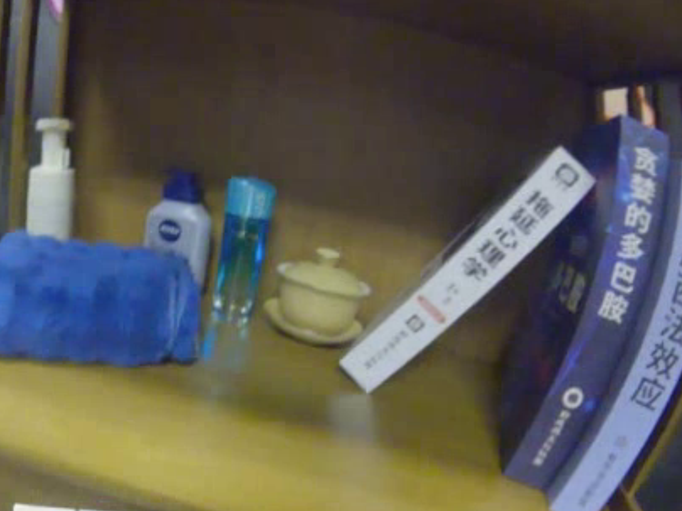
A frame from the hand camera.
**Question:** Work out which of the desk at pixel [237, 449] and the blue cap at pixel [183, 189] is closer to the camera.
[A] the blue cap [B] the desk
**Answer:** [B]

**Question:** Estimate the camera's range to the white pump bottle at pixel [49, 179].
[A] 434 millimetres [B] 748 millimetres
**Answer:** [A]

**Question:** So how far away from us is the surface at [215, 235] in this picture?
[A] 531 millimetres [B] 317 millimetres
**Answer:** [A]

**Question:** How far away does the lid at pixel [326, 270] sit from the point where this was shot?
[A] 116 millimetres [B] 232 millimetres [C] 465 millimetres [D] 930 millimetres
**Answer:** [C]

